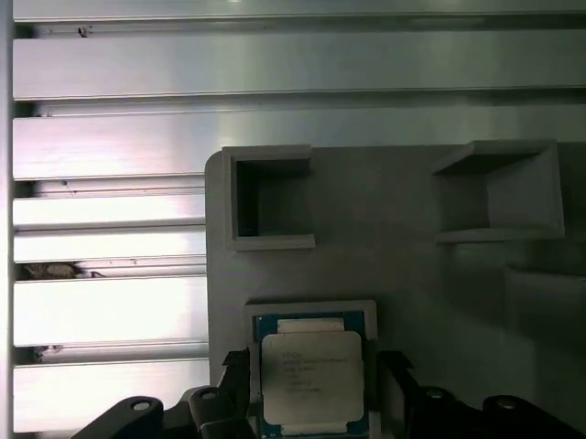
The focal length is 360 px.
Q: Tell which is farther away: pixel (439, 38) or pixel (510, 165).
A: pixel (439, 38)
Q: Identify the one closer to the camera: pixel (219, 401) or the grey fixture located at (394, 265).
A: pixel (219, 401)
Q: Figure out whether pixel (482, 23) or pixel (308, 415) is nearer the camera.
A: pixel (308, 415)
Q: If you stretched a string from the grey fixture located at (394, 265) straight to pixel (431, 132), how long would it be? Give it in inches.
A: 2.7
